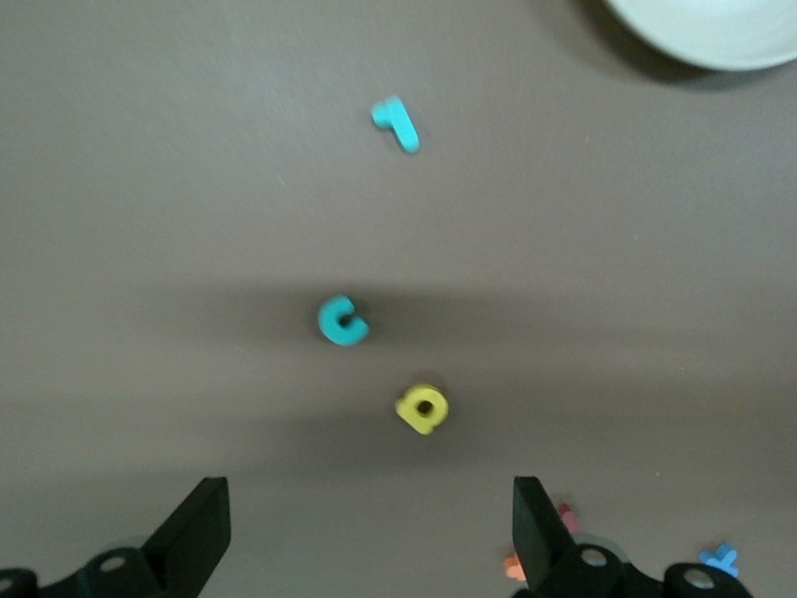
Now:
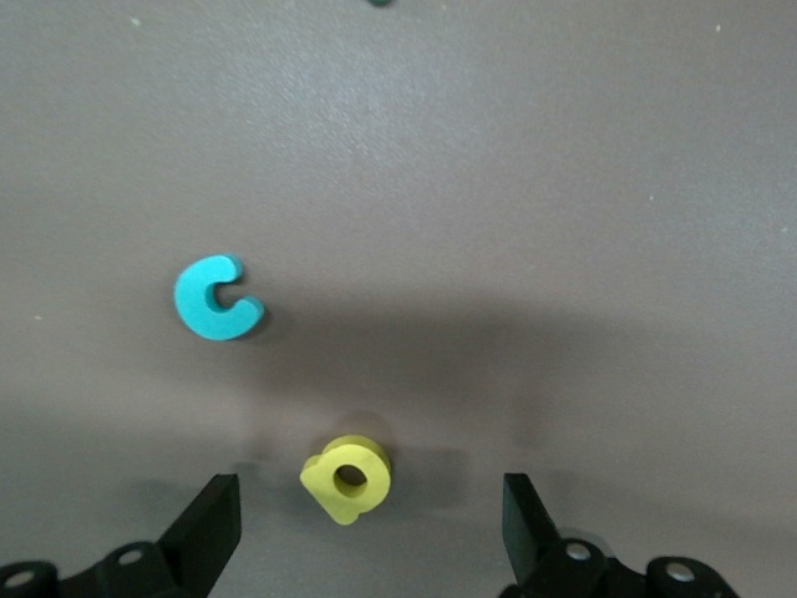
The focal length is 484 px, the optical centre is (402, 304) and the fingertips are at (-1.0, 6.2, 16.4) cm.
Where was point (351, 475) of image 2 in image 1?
[425, 406]
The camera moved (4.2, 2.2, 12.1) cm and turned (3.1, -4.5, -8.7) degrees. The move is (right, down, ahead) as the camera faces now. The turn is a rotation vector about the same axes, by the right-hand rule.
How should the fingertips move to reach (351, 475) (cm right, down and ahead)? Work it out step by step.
Same point in image 1: (425, 406)
Lens distortion: small
With the camera's turn undone = (425, 406) rotated by (-3.1, 4.5, 8.7) degrees = (446, 440)
Disparity in x = 446 - 351 = 95 px
Pixels from centre = 446 - 402 = 44 px
Depth = (focal length * move right - pixels from centre * move ahead) / disparity = (484 * 4.2 - 44 * 12.1) / 95 = (2032.8 - 532.4) / 95 = 1500.4 / 95 = 15.8 cm
Right of the camera = (x - centre x) * depth / focal length = (351 - 402) * 15.8 / 484 = -1.7 cm
Down from the camera = (y - centre y) * depth / focal length = (475 - 304) * 15.8 / 484 = 5.6 cm
Offset = (right, down, depth) - fingertips = (-1.7, 5.6, 15.8) - (-1.0, 6.2, 16.4) = (-0.7, -0.6, -0.6) cm
Between the fingers? yes
